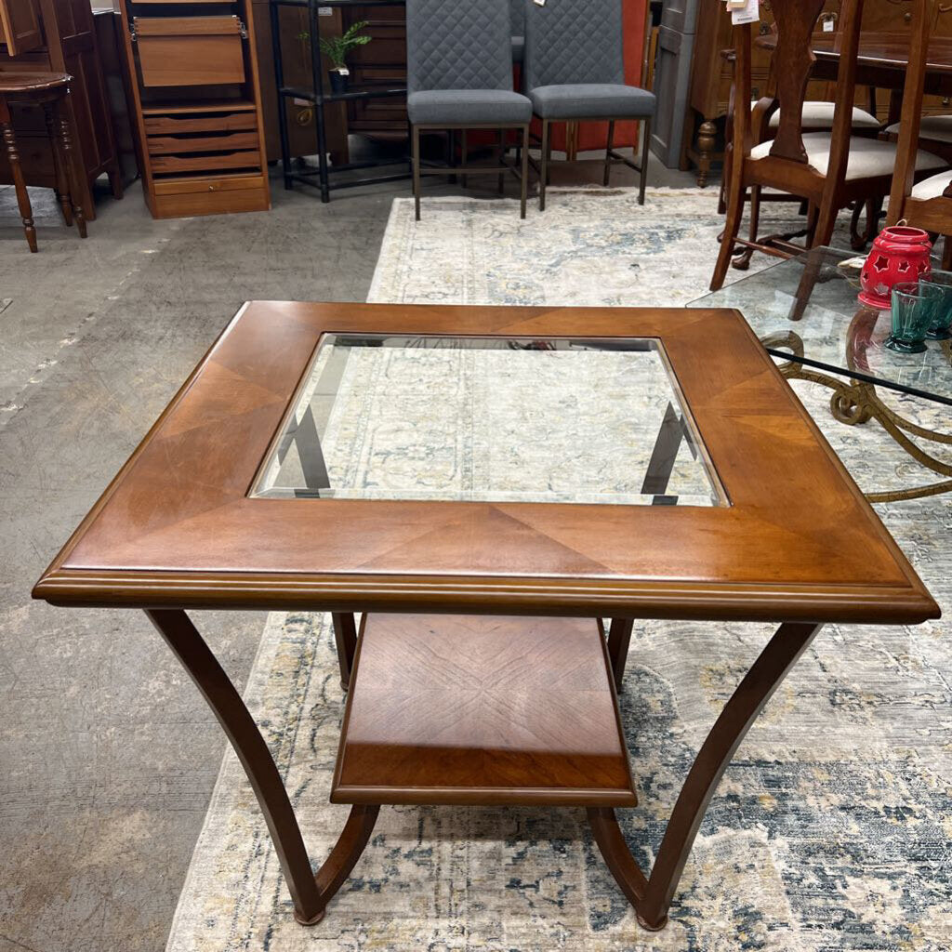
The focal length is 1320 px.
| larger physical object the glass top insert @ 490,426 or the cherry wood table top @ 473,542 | the cherry wood table top |
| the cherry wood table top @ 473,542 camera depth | 1.16 meters |
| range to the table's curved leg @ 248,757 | 1.27 meters |
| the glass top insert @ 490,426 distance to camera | 1.42 meters |
